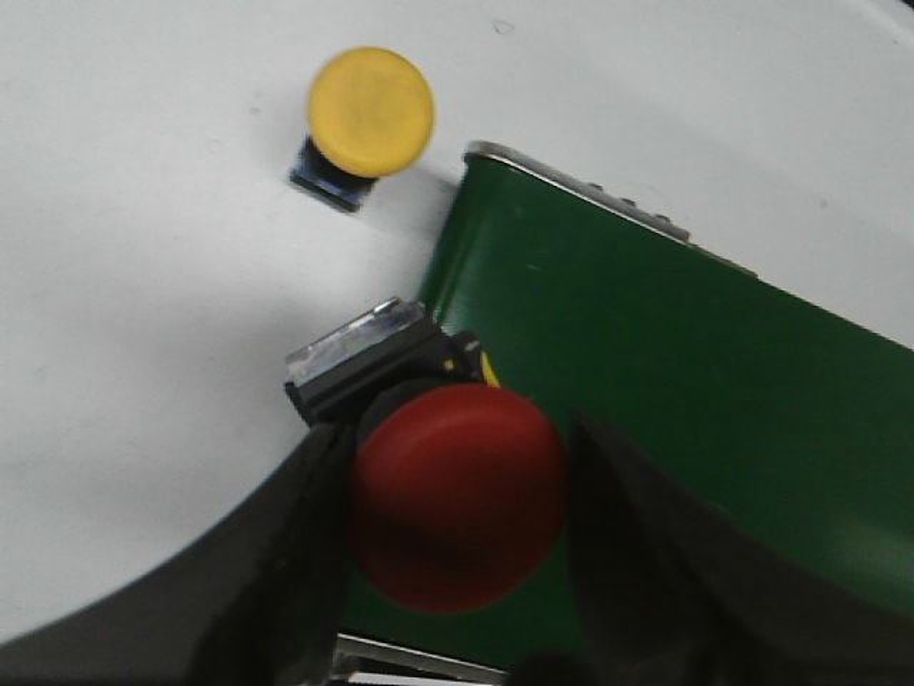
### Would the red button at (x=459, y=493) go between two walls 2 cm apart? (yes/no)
no

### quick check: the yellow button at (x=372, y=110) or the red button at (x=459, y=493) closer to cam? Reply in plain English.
It's the red button.

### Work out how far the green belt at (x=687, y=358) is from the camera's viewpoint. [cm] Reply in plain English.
The camera is 24.3 cm from the green belt at (x=687, y=358).

